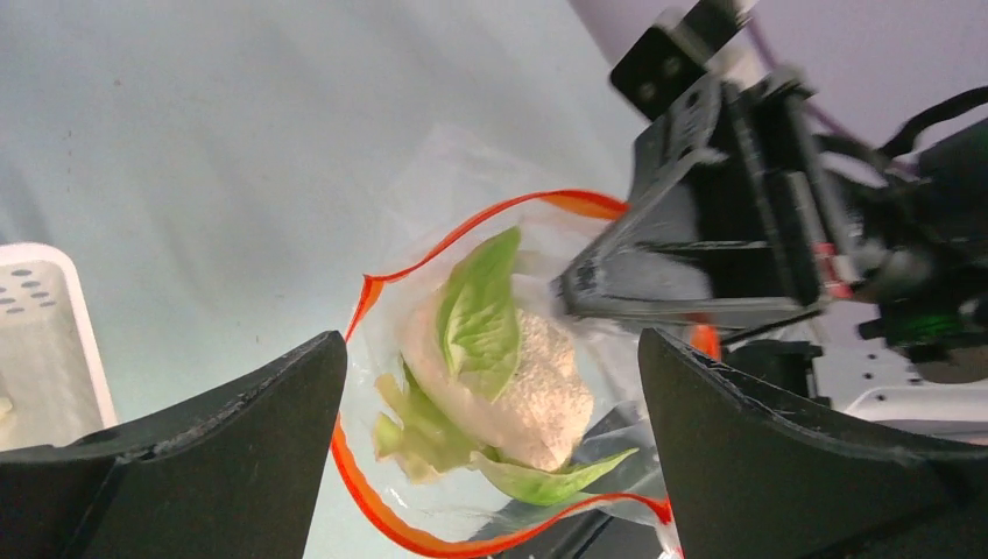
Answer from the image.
Operator: How far should the hand move laterally to line up with the white basket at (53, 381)? No need to be exact.
Robot: About 11 inches to the left, I think.
Operator: What's the distance to the white basket from the camera position? No need to be exact.
Robot: Roughly 12 inches from the viewpoint.
